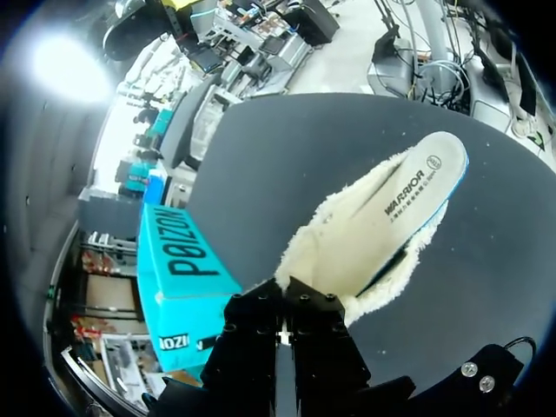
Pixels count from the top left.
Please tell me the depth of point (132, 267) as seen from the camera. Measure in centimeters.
256.1 cm or so.
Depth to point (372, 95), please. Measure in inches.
I'd estimate 8.5 in.
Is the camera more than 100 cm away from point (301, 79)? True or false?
true
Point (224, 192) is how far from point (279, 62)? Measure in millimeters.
Straight line: 1735 mm.
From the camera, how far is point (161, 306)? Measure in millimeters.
Close to 205 mm.
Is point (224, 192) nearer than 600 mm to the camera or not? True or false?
true
